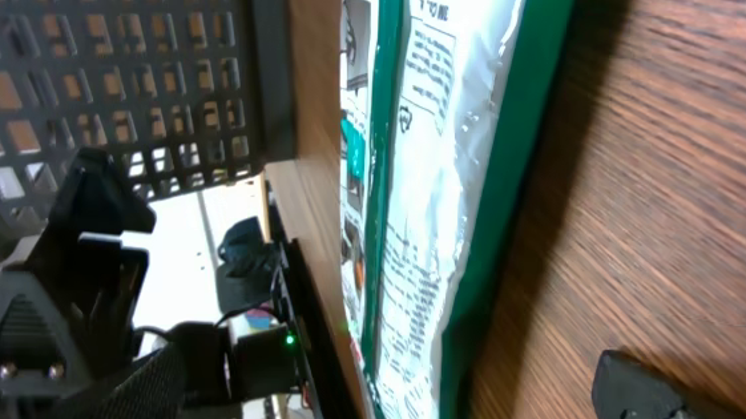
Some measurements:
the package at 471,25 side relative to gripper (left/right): right
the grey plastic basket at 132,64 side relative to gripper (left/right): left
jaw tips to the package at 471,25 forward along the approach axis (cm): 2.8
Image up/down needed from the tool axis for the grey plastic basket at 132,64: up
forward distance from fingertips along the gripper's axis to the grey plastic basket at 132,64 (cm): 27.8
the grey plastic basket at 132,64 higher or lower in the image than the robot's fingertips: higher
